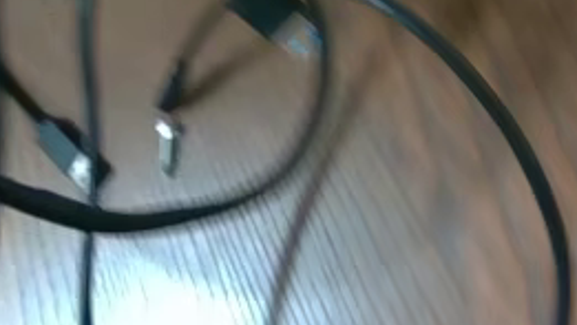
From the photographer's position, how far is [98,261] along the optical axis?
29.8 cm

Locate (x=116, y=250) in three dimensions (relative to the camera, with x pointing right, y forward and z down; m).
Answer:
(-0.073, 0.296, 0.038)

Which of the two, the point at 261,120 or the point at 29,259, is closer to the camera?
the point at 261,120

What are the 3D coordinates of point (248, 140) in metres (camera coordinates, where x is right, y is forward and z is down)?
(-0.017, 0.283, -0.009)

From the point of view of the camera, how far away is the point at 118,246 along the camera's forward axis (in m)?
0.296

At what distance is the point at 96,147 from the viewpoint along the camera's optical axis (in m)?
0.308

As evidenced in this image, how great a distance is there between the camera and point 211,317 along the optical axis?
0.907 feet

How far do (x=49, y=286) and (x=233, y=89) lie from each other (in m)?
0.119

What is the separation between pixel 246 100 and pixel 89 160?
0.077m

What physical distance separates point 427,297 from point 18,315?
17.7cm

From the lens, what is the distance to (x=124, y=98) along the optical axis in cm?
30.7

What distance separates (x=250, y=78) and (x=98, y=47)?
3.09 inches

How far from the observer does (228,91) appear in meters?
0.290

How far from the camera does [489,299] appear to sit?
245 millimetres

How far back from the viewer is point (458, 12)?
264 mm

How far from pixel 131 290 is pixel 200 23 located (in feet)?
0.378

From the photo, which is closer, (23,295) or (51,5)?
(23,295)

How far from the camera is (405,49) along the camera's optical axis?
10.56 inches

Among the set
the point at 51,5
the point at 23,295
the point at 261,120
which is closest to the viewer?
the point at 261,120

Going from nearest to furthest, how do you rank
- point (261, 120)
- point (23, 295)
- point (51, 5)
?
point (261, 120), point (23, 295), point (51, 5)

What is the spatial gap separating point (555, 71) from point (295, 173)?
91mm

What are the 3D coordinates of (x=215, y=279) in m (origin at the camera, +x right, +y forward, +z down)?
(-0.029, 0.278, 0.045)
